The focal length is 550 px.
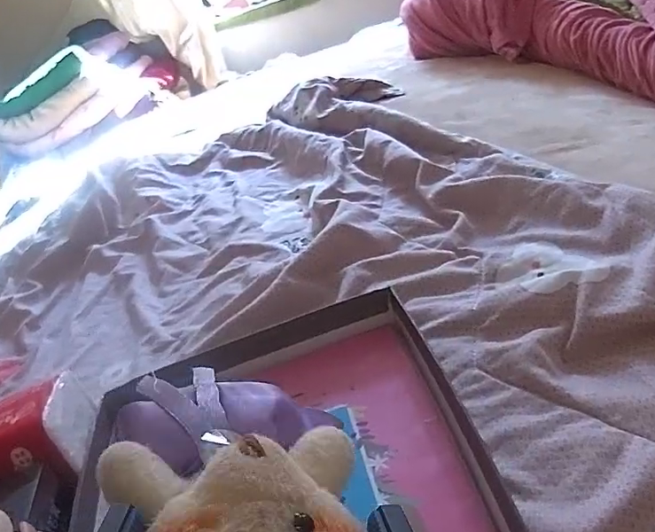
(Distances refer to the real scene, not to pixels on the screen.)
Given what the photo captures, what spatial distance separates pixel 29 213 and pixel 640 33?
1383mm

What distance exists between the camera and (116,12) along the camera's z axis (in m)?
2.404

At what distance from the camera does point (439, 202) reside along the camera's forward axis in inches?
20.21

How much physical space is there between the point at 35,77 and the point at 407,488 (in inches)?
79.05

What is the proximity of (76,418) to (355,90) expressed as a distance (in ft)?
2.556

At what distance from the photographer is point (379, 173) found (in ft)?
2.039

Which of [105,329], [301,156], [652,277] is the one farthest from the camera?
[301,156]

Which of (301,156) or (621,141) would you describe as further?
(301,156)

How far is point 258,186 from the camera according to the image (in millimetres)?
756

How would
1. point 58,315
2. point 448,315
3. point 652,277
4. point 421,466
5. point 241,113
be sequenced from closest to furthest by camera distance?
1. point 421,466
2. point 652,277
3. point 448,315
4. point 58,315
5. point 241,113

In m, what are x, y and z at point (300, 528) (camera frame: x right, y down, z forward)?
(-0.005, 0.049, 0.096)

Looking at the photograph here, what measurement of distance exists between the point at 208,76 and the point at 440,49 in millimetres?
1707

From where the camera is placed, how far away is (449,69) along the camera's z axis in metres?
1.027

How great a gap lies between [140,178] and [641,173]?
700 mm

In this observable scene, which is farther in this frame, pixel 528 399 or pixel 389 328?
pixel 389 328

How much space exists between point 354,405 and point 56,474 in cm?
19.1

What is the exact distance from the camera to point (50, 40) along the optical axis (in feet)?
8.055

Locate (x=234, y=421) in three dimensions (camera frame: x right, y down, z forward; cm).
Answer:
(-2.4, 4.1, 13.9)

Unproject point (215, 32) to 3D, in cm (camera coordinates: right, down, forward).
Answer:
(-55.4, -128.4, 273.7)

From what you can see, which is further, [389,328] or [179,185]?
[179,185]

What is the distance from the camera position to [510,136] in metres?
0.649

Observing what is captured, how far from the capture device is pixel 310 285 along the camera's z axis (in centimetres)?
45.2

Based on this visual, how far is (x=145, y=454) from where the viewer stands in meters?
0.123
